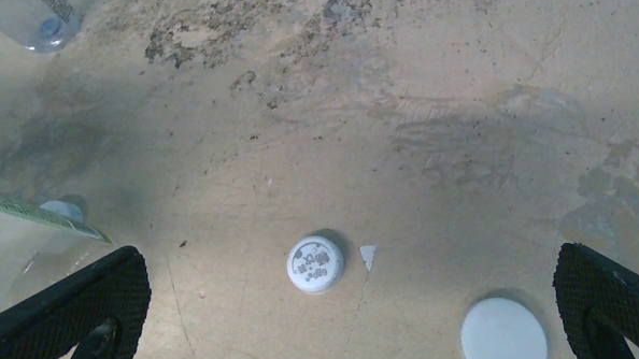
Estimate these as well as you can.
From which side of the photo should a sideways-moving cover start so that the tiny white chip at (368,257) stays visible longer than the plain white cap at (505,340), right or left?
right

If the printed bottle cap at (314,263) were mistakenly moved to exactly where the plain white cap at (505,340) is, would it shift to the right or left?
right

